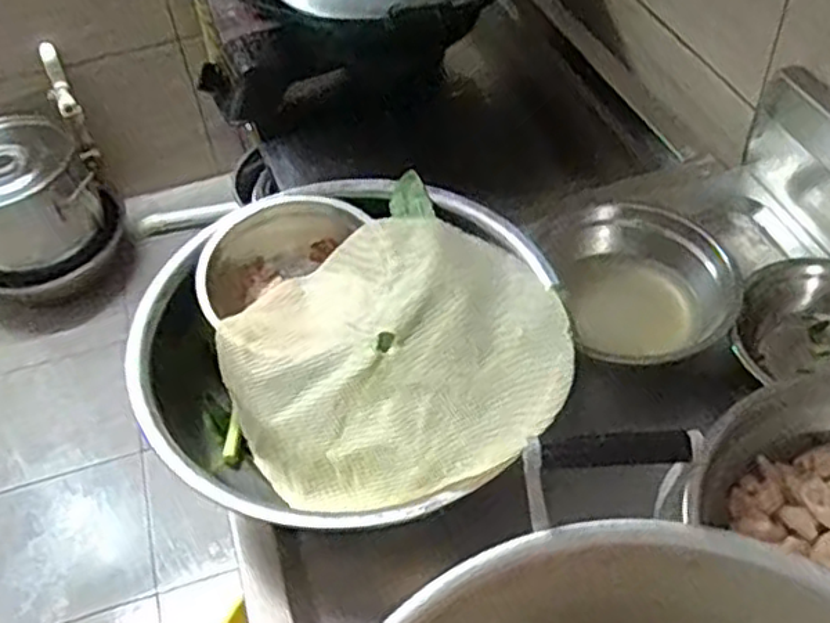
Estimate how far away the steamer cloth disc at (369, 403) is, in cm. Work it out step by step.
Edges: (218, 364), (574, 364)
Real span ≈ 28.5 cm
Apparent span = 574 - 218 = 356 px
Focal length ≈ 840 px
Depth = focal length * real span / apparent span = 840 * 28.5 / 356 = 67.2 cm
